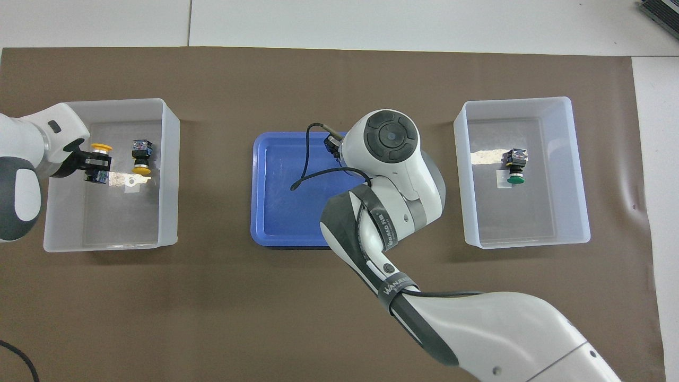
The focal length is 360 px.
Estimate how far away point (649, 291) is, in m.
0.853
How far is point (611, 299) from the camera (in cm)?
85.1
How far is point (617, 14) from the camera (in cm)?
95.7
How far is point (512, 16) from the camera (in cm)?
95.4
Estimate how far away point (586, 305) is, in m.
0.852
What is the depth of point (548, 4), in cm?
96.3
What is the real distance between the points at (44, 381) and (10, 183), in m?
0.601
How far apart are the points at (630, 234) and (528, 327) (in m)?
0.722
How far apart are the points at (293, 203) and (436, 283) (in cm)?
38.8
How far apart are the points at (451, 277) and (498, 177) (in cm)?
26.9
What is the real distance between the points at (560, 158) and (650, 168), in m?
0.240
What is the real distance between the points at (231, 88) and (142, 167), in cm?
28.5
